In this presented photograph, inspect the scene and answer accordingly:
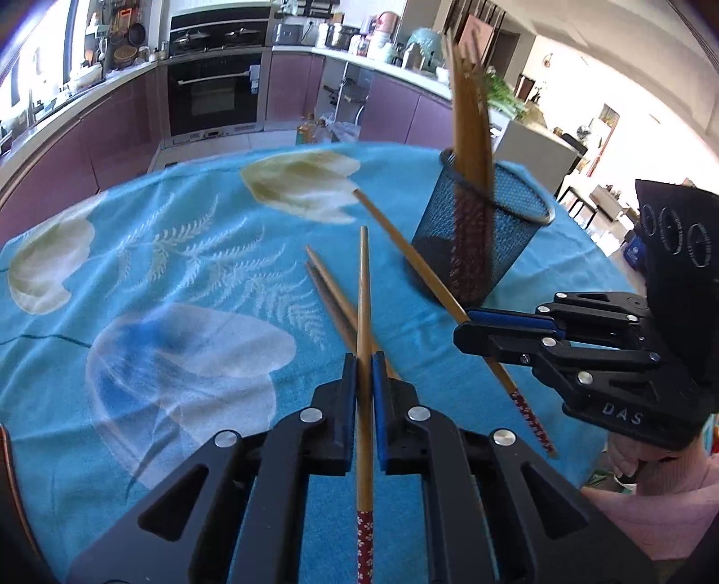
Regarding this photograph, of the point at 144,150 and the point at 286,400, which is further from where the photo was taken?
the point at 144,150

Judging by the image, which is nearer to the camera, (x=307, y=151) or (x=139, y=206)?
(x=139, y=206)

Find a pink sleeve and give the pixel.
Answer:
(665, 508)

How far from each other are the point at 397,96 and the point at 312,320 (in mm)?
1195

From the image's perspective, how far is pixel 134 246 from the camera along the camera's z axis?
16.9 centimetres

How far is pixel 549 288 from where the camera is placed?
25.7cm

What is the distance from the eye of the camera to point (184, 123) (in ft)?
5.131

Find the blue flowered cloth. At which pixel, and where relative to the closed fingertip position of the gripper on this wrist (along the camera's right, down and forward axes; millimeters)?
(189, 252), offset (-135, -65, 53)

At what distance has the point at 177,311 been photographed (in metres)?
0.153

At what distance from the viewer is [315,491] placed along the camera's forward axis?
113 mm

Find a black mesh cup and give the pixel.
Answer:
(477,243)

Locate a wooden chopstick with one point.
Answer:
(363, 292)

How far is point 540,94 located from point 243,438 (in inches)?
209.23

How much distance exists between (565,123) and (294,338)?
19.410 ft

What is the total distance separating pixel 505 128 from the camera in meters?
0.604

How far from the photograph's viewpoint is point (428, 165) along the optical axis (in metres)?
0.347

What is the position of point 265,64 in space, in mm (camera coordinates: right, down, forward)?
(-742, -1732, 1483)

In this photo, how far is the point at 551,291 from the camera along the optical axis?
0.253 metres

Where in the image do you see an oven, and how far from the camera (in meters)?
(216, 90), 1.490 meters

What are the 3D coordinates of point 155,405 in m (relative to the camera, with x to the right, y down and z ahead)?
(-0.118, 0.065, 0.115)

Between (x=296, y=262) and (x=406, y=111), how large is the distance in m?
1.079
